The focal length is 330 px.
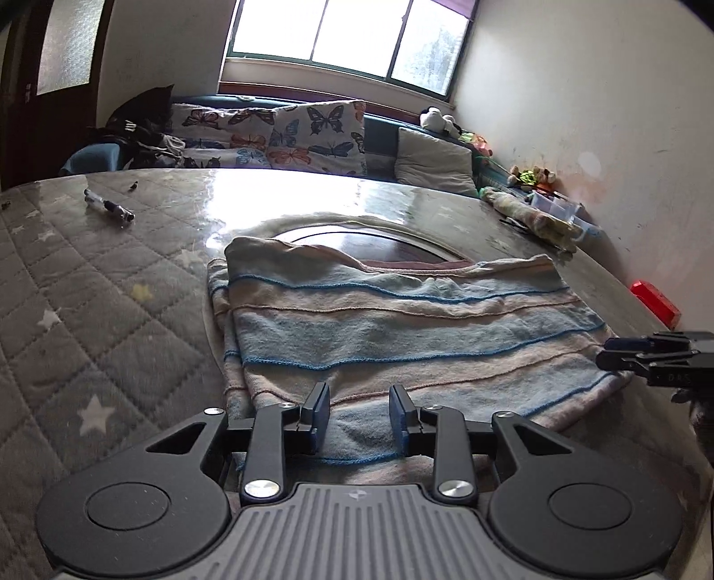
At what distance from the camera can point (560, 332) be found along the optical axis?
0.27 m

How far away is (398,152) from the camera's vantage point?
6.503 feet

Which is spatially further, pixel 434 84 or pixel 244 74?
pixel 434 84

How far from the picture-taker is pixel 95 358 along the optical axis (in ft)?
0.52

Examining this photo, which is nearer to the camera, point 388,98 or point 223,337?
point 223,337

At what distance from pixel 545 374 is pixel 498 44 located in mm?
3133

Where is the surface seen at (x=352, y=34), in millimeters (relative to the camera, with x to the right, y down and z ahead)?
(-61, -2336, 2045)

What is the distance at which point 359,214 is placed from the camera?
0.43 m

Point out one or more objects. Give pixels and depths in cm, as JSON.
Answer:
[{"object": "tabletop", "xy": [134, 277], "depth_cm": 22.6}, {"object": "folded striped garment", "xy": [402, 330], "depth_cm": 21.5}]

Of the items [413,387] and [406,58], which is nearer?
[413,387]

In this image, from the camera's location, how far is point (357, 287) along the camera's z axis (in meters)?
0.23

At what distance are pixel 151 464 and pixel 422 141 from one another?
2.27 m

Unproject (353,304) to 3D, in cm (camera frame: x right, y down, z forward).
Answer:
(-0.4, -0.6, 21.7)

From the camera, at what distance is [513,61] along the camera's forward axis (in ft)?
6.21

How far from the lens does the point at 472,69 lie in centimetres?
232.5

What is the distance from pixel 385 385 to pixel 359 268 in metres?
0.10

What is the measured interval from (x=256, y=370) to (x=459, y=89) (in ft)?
11.03

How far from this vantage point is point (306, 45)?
6.614 ft
